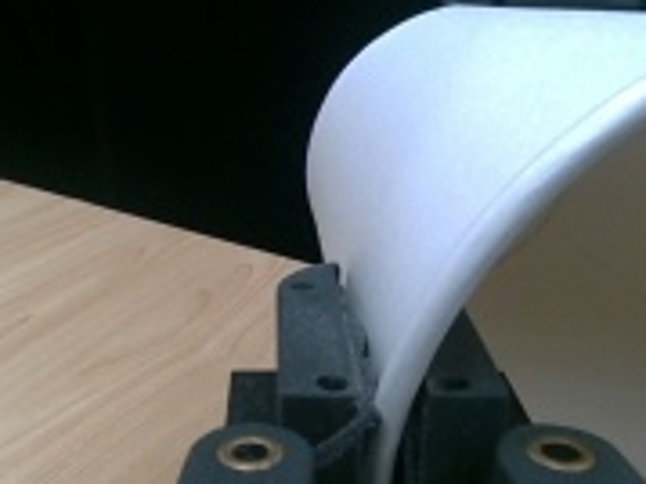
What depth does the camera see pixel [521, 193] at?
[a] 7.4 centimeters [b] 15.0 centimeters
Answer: [a] 7.4 centimeters
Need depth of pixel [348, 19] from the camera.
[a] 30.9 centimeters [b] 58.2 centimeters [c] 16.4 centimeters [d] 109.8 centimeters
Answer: [d] 109.8 centimeters
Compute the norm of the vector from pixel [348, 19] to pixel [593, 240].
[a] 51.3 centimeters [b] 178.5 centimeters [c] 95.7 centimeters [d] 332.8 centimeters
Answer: [c] 95.7 centimeters
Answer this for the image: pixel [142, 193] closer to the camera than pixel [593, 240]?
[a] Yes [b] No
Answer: [b] No
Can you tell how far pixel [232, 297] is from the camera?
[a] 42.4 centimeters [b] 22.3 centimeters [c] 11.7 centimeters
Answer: [a] 42.4 centimeters
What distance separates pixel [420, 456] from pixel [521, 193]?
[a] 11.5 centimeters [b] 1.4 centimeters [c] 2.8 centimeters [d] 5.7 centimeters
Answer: [c] 2.8 centimeters
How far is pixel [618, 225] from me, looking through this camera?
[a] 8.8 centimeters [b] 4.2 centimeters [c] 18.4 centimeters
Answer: [c] 18.4 centimeters
